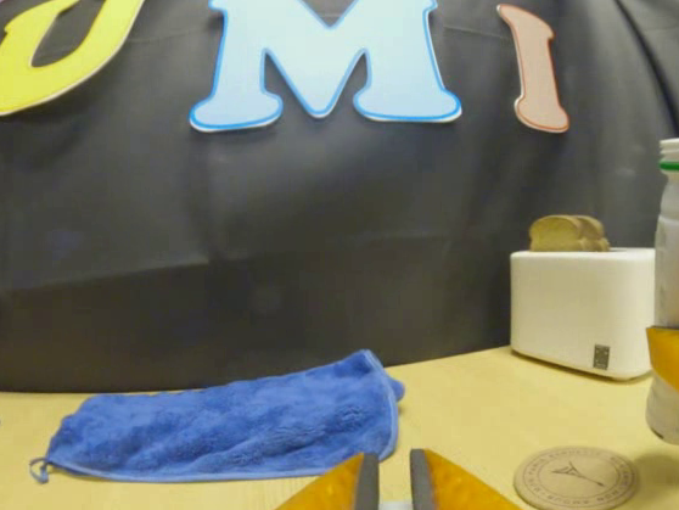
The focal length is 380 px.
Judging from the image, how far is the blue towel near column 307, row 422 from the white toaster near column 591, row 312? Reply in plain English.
Looks like 34.0 centimetres.
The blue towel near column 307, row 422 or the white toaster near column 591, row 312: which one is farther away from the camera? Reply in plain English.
The white toaster is deeper.
